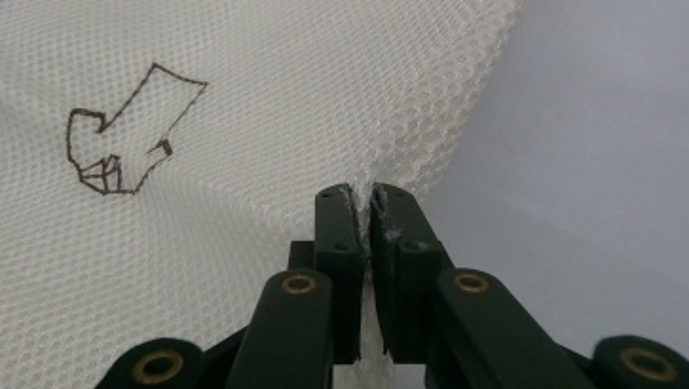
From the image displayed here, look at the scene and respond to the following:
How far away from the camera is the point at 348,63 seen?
177 millimetres

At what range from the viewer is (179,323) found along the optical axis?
0.13m

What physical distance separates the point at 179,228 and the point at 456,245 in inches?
4.00

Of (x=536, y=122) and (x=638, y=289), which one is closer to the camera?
(x=638, y=289)

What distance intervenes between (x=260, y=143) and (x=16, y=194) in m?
0.11

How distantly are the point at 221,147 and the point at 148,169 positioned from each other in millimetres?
32

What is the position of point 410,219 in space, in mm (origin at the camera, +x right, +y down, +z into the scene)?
(14, 5, 85)

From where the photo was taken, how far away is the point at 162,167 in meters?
0.17

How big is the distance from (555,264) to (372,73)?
100 mm

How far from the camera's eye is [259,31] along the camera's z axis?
192 mm

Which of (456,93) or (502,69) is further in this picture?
(502,69)

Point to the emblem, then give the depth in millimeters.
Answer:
[124,129], 179 millimeters

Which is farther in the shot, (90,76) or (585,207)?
(90,76)

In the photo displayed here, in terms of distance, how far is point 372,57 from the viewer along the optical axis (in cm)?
17.4

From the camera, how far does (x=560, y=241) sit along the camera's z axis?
0.14m

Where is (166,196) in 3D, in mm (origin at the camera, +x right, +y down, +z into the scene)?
(-70, 1, 161)

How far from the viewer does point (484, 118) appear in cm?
16.3

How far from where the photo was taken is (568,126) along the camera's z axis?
156 millimetres
